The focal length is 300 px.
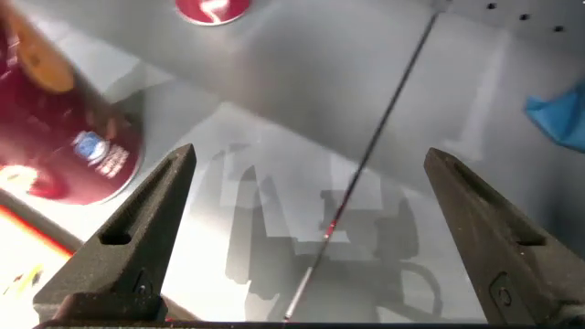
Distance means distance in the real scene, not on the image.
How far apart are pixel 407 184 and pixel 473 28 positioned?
0.167 m

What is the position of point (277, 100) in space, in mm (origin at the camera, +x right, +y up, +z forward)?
(-10, 48, 232)

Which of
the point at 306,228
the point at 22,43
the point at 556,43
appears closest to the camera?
the point at 22,43

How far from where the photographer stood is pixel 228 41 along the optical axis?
0.259 m

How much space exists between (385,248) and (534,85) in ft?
0.600

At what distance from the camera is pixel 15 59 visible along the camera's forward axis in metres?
0.114

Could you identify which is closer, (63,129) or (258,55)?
(63,129)

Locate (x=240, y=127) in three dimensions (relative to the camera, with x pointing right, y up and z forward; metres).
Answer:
(-0.036, 0.027, 0.222)

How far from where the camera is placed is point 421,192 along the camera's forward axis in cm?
20.0

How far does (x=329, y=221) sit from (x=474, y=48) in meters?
0.199

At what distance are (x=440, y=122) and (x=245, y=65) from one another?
161 mm

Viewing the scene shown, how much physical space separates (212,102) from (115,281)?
186 mm

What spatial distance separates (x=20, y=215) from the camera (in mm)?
197

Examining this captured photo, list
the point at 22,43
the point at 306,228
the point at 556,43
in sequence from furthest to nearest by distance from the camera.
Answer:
the point at 556,43 → the point at 306,228 → the point at 22,43

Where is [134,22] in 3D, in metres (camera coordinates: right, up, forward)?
(-0.143, 0.131, 0.274)

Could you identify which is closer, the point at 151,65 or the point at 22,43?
the point at 22,43

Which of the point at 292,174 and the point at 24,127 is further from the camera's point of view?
the point at 292,174

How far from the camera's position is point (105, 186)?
0.184 m

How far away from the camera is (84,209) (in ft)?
0.649

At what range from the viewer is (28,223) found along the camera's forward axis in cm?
19.3

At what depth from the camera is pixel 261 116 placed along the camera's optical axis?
226 mm

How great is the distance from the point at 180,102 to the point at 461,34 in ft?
0.807

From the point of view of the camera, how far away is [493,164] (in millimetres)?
208
